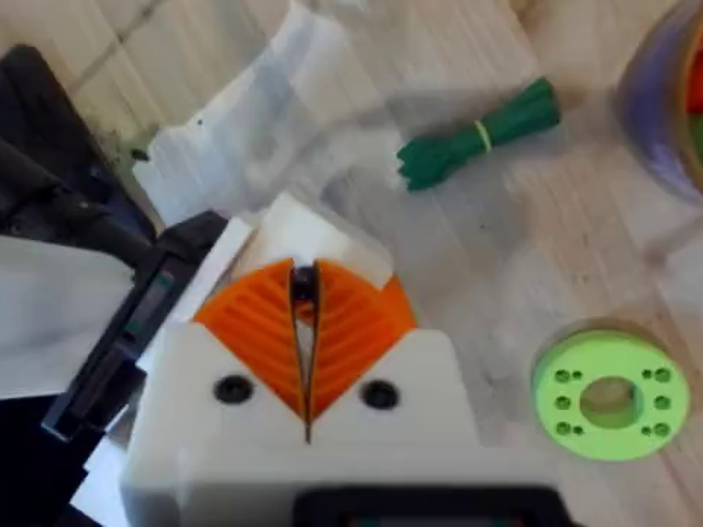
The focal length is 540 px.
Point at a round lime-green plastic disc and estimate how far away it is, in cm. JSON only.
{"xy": [617, 434], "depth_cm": 34.6}
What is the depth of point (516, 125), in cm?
31.5
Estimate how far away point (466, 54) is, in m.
0.333
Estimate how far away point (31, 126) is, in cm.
39.8
